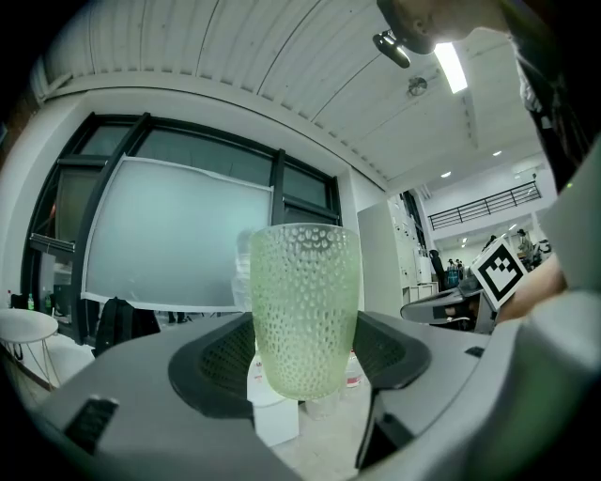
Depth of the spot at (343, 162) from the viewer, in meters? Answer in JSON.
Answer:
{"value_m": 1.82}
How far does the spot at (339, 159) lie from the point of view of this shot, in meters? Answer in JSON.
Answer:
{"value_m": 1.79}
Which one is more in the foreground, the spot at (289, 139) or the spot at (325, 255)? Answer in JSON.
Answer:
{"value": "spot at (325, 255)"}
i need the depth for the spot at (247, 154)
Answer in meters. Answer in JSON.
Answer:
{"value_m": 1.49}
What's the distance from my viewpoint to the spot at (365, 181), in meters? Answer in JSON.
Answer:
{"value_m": 2.08}
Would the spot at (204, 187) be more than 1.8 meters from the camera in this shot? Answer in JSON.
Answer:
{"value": false}
